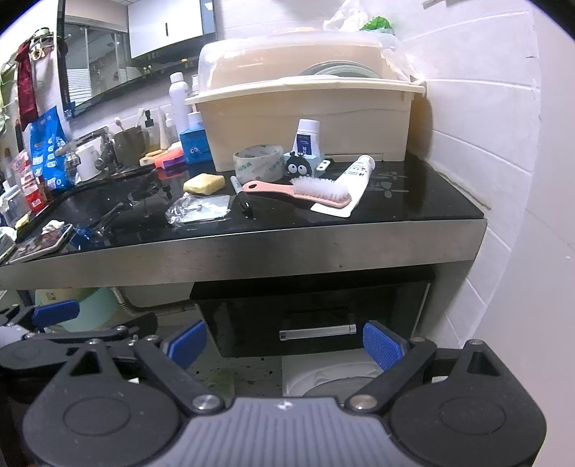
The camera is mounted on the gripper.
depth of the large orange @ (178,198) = Large orange not visible.
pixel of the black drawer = (316,323)
